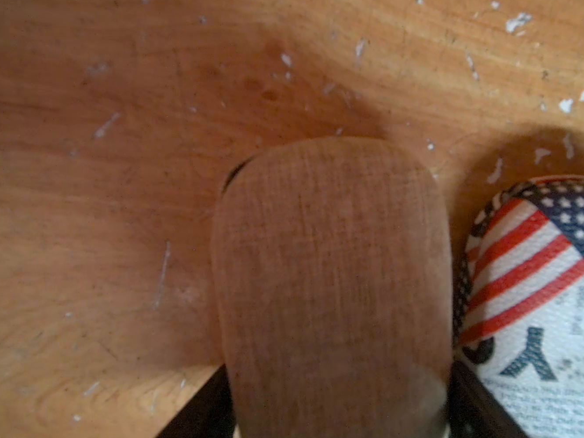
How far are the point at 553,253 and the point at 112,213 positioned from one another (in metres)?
0.127

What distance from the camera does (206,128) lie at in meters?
0.090

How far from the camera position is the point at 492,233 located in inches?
3.25

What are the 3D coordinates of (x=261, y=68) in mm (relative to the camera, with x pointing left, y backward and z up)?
(8, -86, 40)

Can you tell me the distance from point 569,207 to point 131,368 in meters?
0.145

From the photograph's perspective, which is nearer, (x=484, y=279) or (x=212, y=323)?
(x=484, y=279)

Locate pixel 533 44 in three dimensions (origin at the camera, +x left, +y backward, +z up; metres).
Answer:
(-0.078, -0.083, 0.053)

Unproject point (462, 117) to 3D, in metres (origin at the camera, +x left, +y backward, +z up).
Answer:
(-0.056, -0.089, 0.031)

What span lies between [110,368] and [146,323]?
19 millimetres

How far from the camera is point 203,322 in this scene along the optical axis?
106mm

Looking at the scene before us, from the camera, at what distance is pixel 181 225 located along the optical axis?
9.7 cm

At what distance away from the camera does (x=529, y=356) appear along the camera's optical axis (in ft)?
0.255

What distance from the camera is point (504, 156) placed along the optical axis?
0.092 metres

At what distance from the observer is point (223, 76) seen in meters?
0.086

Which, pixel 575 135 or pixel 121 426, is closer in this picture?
pixel 575 135

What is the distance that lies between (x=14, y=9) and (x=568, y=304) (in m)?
0.161

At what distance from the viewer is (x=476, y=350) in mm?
85

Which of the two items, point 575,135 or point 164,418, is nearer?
point 575,135

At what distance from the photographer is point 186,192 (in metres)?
0.095

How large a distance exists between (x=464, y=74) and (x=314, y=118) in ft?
0.163

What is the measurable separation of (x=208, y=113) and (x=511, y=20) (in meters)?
0.097
